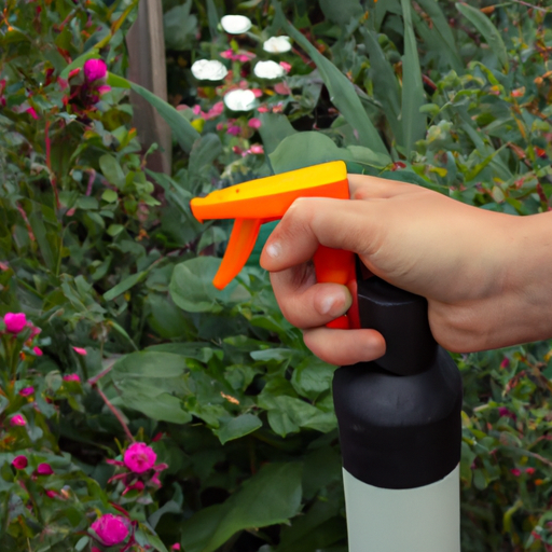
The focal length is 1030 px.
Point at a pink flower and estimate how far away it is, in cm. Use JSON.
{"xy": [110, 529], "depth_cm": 67.5}
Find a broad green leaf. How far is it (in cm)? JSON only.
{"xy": [202, 287], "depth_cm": 82.6}
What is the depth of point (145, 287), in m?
0.918
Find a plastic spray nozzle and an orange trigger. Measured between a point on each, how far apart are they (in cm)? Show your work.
Plastic spray nozzle: pixel (272, 208), depth ~ 52.7 cm
Orange trigger: pixel (237, 250), depth ~ 56.5 cm
Gap across the image ~ 2.8 cm
Depth gap = 56.5 - 52.7 = 3.8 cm
Distance = sqrt(gap across the image**2 + depth gap**2) = sqrt(2.8**2 + 3.8**2) = 4.7 cm
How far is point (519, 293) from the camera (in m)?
0.525
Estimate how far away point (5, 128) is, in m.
0.870
